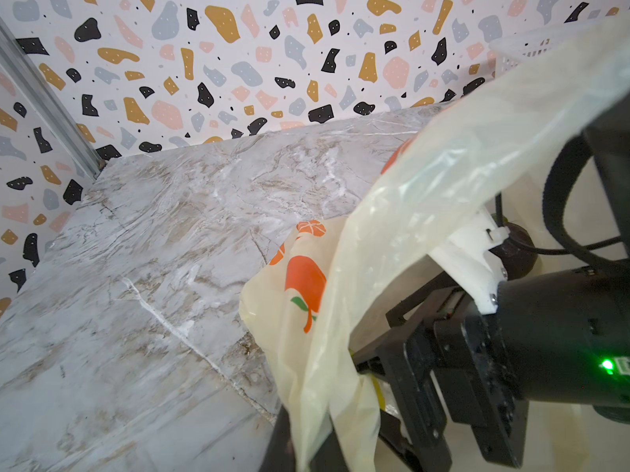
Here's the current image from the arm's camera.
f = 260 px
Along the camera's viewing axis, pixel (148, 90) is fifty-three centimetres out.
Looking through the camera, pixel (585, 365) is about eleven centimetres away.
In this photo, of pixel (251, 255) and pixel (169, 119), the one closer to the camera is pixel (251, 255).
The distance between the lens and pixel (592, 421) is twenty centimetres.
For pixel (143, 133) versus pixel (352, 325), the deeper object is pixel (143, 133).
